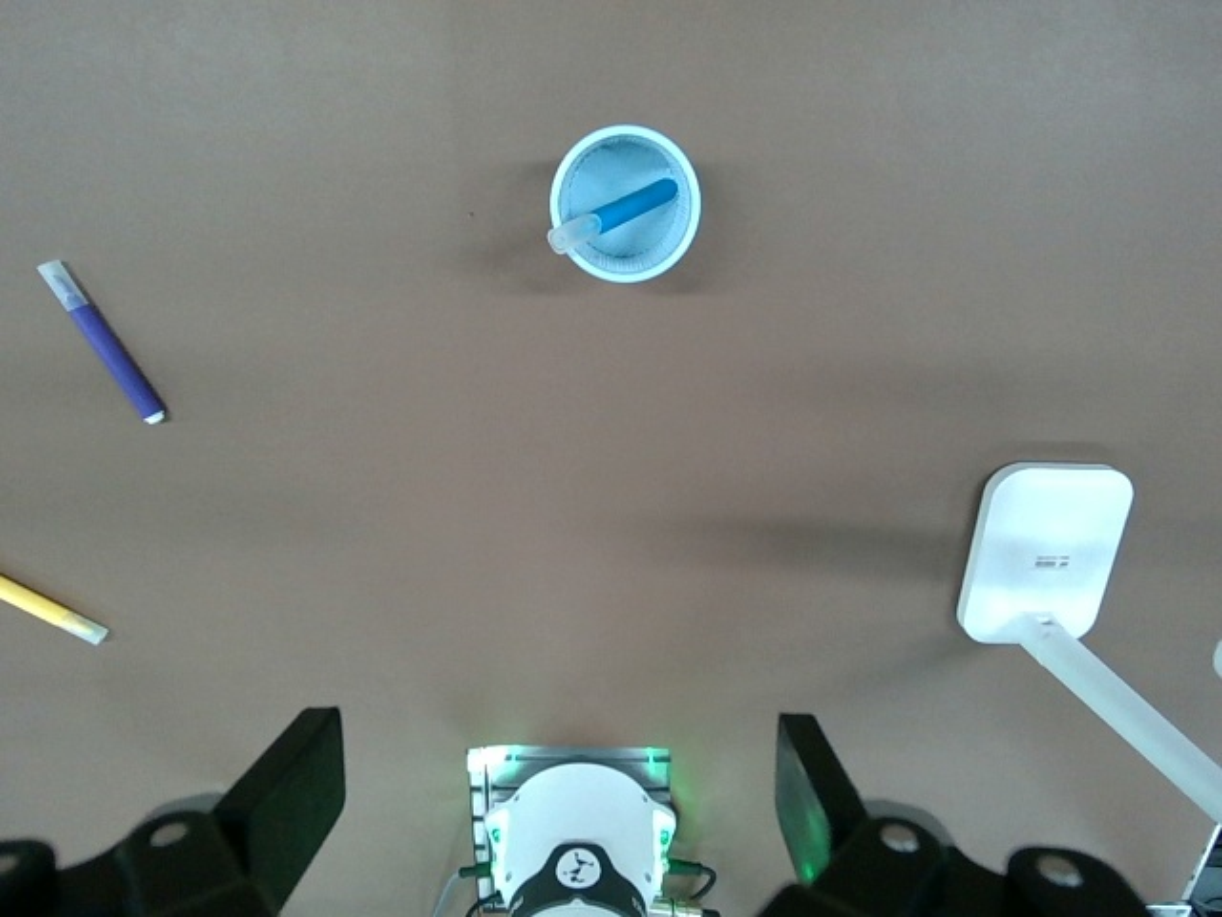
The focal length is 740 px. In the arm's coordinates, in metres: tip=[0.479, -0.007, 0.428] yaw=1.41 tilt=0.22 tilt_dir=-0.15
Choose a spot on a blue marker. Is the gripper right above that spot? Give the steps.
Blue marker: pixel (627, 205)
Spot straight below the gripper: (593, 351)
Gap right in the picture ≈ 0.025 m
Gap up in the picture ≈ 0.107 m
Picture right, in the arm's axes = (cos(yaw), sin(yaw)) = (cos(1.41), sin(1.41)) = (0.160, 0.987)
Picture up, in the arm's axes = (-sin(yaw), cos(yaw)) = (-0.987, 0.160)
Move = gap right × picture right + gap up × picture up = 0.025 × (0.160, 0.987) + 0.107 × (-0.987, 0.160) = (-0.102, 0.042) m
New position = tip + move = (0.479, -0.007) + (-0.102, 0.042) = (0.377, 0.035) m
Length of the move = √((-0.102)² + 0.042²) = 0.110 m
Lined up (within 0.02 m)? 0.110 ≥ 0.02, so no
